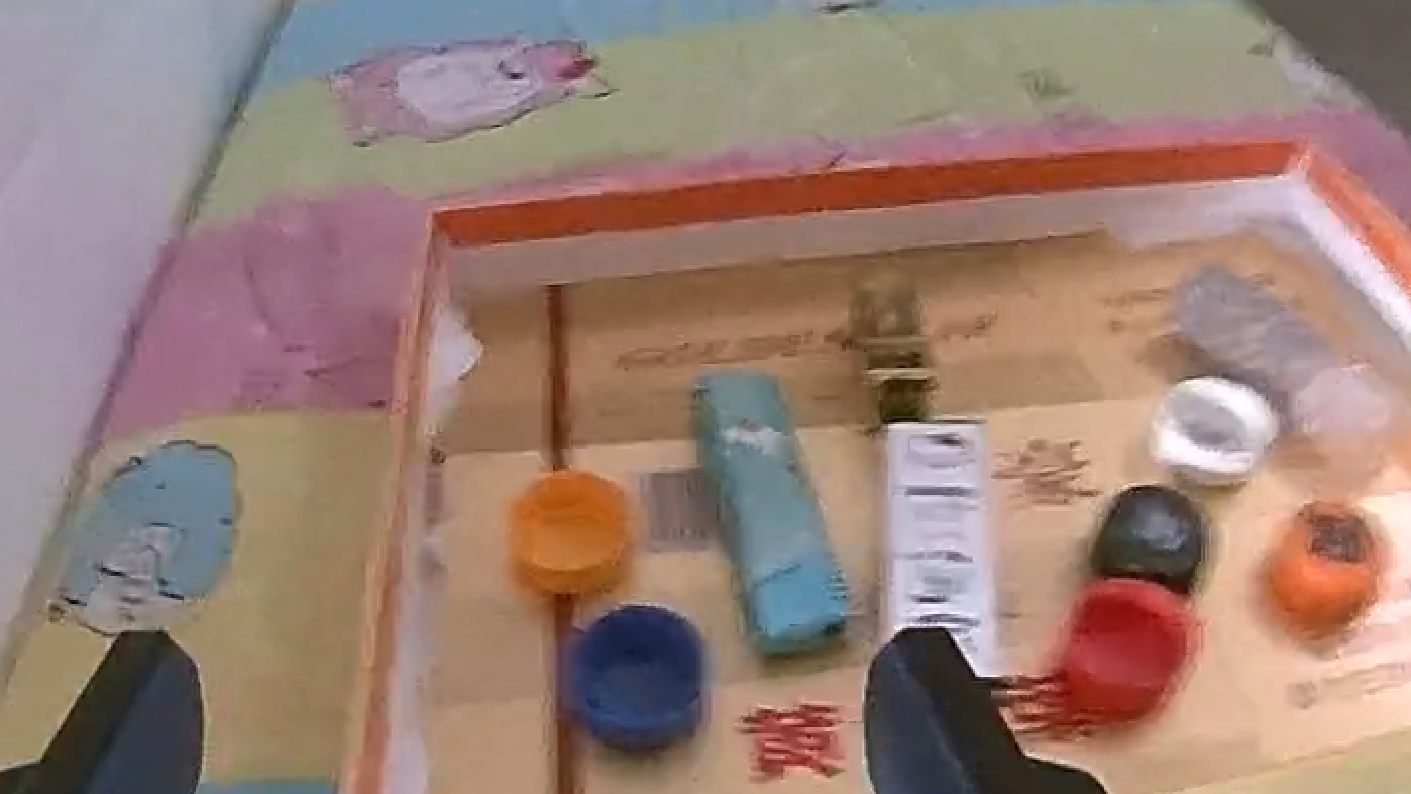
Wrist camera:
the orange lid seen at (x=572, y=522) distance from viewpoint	28.5 cm
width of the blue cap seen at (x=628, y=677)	3.0 cm
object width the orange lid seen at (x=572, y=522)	2.8 cm
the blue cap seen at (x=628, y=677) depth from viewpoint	25.4 cm
